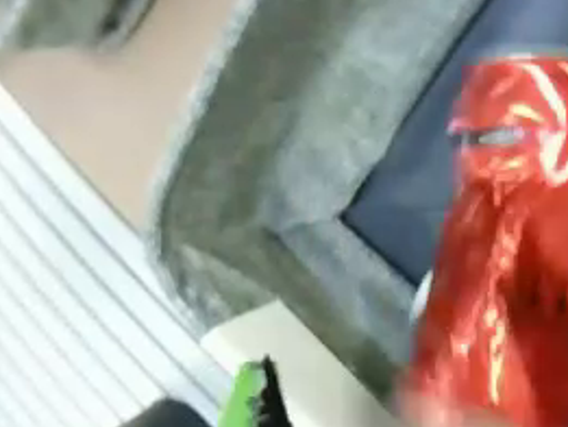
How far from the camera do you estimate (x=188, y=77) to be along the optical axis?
1.237 ft

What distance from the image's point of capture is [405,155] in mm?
320

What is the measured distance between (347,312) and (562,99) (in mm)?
138

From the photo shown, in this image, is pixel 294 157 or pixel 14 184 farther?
pixel 14 184

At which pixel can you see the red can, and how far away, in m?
[519,251], 0.224 m

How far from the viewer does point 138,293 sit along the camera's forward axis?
616 millimetres

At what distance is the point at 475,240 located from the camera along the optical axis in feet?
0.76

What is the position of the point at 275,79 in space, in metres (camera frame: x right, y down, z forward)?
(-0.004, -0.051, 0.301)

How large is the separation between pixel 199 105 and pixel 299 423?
117mm

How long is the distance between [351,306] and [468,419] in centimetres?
11.5

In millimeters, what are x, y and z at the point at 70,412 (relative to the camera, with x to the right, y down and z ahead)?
(-197, 178, 692)

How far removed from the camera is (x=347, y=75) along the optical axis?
1.024ft

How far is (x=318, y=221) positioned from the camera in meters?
0.34

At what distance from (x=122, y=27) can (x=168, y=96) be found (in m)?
0.04

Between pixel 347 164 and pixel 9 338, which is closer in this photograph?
pixel 347 164

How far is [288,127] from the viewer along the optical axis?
0.33 m

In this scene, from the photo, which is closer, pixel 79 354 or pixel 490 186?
pixel 490 186

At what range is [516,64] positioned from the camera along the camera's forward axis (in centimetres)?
24.1
